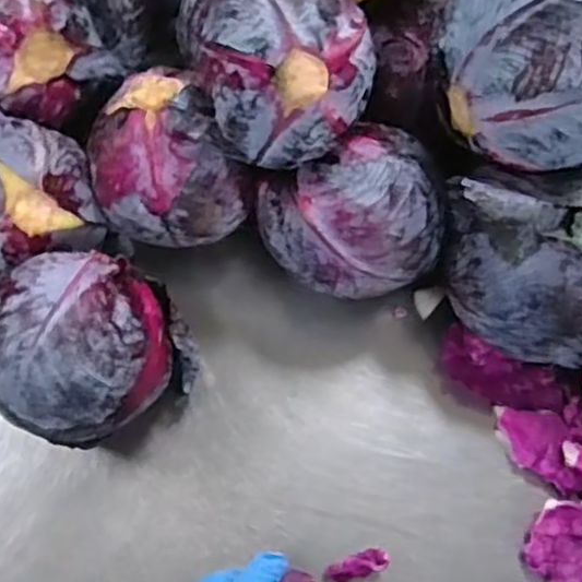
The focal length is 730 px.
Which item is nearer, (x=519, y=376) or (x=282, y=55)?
(x=282, y=55)

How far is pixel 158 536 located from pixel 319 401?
147 millimetres

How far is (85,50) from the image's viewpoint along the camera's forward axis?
533 millimetres

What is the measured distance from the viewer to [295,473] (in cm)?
52.0

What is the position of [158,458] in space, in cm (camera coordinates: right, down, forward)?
(-9.5, 12.0, 52.5)

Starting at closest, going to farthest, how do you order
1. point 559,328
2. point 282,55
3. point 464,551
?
1. point 282,55
2. point 559,328
3. point 464,551

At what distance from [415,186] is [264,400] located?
0.626 feet

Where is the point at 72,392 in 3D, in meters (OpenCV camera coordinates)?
(-0.127, 0.059, 0.428)

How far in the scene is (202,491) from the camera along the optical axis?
1.700ft

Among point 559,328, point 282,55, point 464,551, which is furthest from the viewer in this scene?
point 464,551

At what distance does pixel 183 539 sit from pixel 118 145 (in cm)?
27.1

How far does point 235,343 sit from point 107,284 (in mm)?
128

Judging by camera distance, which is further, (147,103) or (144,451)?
(144,451)

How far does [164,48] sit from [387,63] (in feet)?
0.61

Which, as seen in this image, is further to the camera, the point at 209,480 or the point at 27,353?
the point at 209,480

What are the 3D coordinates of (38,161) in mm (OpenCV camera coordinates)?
(-164, -84, 484)

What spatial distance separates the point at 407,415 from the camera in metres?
0.53

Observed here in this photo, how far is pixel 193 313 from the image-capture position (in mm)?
551

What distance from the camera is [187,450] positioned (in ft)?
1.73

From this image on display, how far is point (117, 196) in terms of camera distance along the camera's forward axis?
0.49 metres

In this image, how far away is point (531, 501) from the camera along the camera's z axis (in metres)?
0.51

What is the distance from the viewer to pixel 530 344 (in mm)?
465

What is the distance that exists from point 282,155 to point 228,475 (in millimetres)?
232
